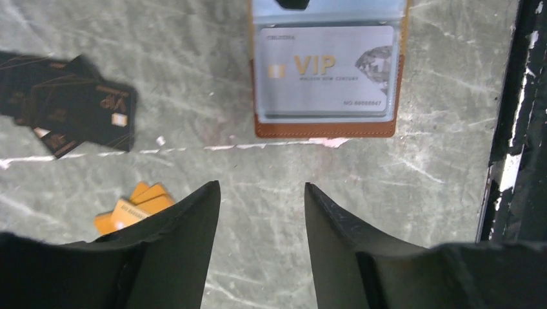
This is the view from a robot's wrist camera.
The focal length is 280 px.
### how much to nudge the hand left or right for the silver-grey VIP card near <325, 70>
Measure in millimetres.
40 mm right, roughly.

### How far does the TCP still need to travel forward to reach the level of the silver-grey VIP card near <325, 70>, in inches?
That'd be 3.2 in.

